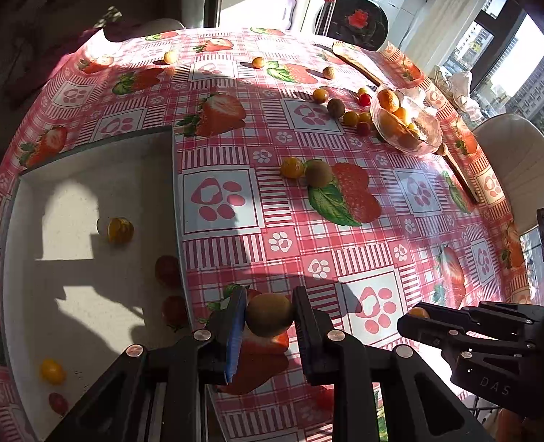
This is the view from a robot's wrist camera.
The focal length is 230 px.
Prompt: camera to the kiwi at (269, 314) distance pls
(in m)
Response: 0.104m

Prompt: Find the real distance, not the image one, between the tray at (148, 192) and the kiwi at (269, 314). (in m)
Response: 0.157m

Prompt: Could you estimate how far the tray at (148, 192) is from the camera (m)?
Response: 0.185m

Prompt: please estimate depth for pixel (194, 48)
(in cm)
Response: 32.7cm

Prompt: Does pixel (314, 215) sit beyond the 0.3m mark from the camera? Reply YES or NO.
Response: NO

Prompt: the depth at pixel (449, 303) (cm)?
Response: 19.6cm

